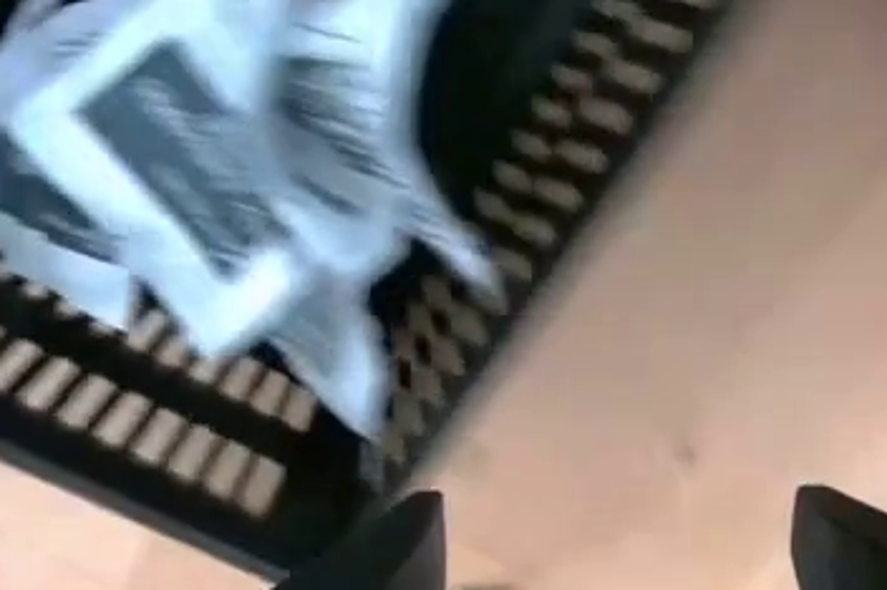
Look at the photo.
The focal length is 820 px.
**how far the black basket near (197, 442) from gripper fingers
Roughly is fine. Spell it out.**
Eight centimetres.

**Before grasping the white packet near (142, 129), what lateral and vertical alignment move is needed? Roughly is fine. Spell it out.**
Left by seven centimetres and up by five centimetres.

**how far forward along the gripper's pointing direction is the white packet near (142, 129) relative to the finger tips
Roughly is fine. Spell it out.**
Four centimetres.

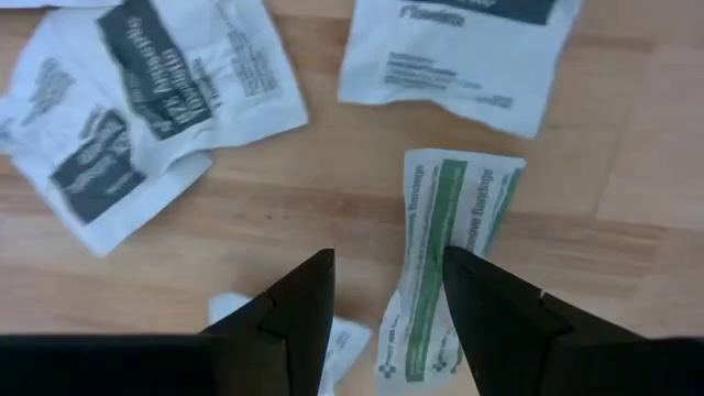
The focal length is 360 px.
**how far the white packet near (463, 54) from gripper fingers
Roughly is fine. Spell it out.**
Six centimetres.

